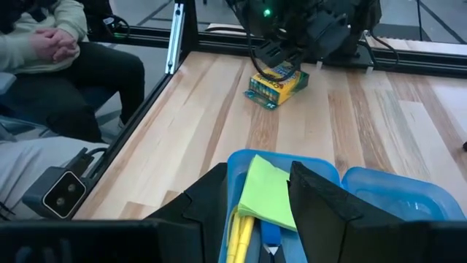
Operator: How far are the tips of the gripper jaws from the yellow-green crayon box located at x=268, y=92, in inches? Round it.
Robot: 13 inches.
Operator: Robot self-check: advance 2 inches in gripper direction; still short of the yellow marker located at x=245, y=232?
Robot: Yes.
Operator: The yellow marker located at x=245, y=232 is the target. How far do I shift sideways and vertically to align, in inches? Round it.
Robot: Left: 0 inches / down: 5 inches.
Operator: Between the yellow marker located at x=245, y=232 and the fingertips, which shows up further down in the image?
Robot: The yellow marker located at x=245, y=232.
